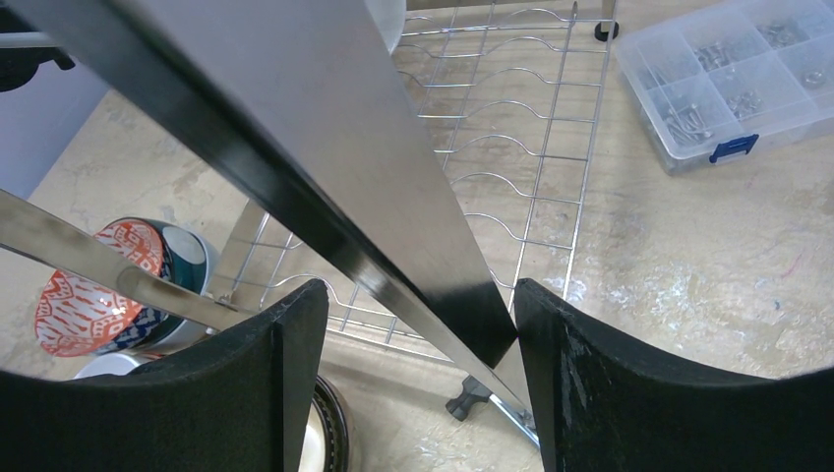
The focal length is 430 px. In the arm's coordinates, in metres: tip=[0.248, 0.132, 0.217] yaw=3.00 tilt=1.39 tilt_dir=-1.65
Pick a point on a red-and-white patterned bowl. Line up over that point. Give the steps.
Red-and-white patterned bowl: pixel (85, 314)
Where the gripper would land: (509, 383)
Error right in the picture ≈ -0.351 m
Error up in the picture ≈ 0.059 m
Picture right, in the arm's axes = (cos(yaw), sin(yaw)) = (cos(3.00), sin(3.00)) = (-0.990, 0.141)
Picture up, in the arm's axes = (-sin(yaw), cos(yaw)) = (-0.141, -0.990)
Move = error right × picture right + error up × picture up = -0.351 × (-0.990, 0.141) + 0.059 × (-0.141, -0.990) = (0.339, -0.108) m
New position = tip + move = (0.248, 0.132) + (0.339, -0.108) = (0.587, 0.024) m
Distance to move = √(0.339² + (-0.108)²) = 0.356 m
Lined up already (within 0.02 m)? 0.356 ≥ 0.02, so no
